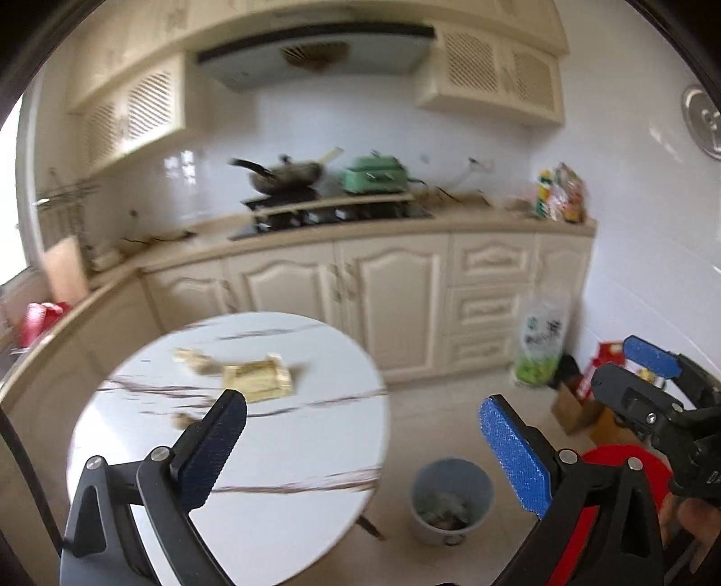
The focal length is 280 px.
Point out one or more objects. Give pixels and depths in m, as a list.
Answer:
- flattened yellowish wrapper [262,379]: 0.362 m
- round table [293,473]: 0.243 m
- smaller scrap [194,359]: 0.406 m

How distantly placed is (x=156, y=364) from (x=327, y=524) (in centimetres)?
42.4

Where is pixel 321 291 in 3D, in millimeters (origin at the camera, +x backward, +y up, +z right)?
(-1106, 95, -157)

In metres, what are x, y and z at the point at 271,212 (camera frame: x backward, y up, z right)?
(-1.001, 0.402, -0.349)

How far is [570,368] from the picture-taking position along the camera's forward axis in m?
1.239

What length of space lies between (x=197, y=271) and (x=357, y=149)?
103.2cm

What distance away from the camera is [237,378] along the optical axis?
36.7 centimetres

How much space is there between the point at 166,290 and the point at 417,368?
1249 millimetres

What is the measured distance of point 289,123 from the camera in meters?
1.234

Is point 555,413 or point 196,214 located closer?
point 555,413

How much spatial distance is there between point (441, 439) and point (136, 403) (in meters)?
1.078

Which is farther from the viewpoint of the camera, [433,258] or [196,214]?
[196,214]

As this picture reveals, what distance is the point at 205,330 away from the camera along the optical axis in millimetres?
513

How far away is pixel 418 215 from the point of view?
41.66 inches

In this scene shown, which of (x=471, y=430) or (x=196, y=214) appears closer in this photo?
(x=471, y=430)

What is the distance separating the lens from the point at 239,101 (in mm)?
1125

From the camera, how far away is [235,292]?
1.073 metres

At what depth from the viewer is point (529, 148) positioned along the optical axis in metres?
1.332
